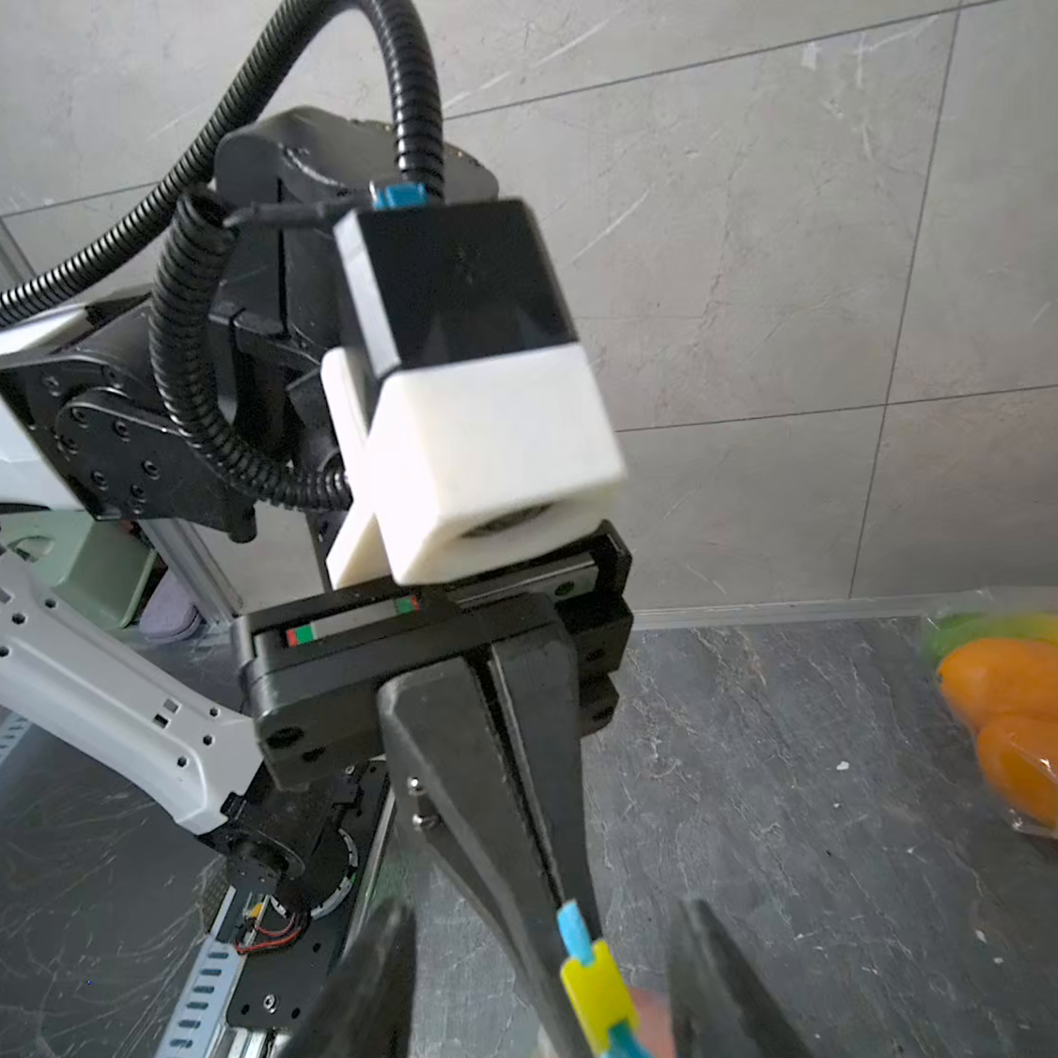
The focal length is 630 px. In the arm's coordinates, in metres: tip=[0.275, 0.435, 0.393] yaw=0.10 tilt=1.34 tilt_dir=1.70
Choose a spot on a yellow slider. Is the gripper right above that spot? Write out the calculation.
Yellow slider: at (597, 986)
Spot straight below the gripper: (575, 1003)
Error right in the image ≈ 0.003 m
Error up in the image ≈ 0.003 m
Image right, in the arm's axes = (cos(yaw), sin(yaw)) = (cos(0.10), sin(0.10)) = (0.995, 0.100)
Image up, in the arm's axes = (-sin(yaw), cos(yaw)) = (-0.100, 0.995)
Move = error right × image right + error up × image up = 0.003 × (0.995, 0.100) + 0.003 × (-0.100, 0.995) = (0.003, 0.003) m
Goal = tip + move = (0.275, 0.435) + (0.003, 0.003) = (0.278, 0.438) m
Distance to move = √(0.003² + 0.003²) = 0.004 m
Lined up (within 0.02 m)? 0.004 < 0.02, so yes
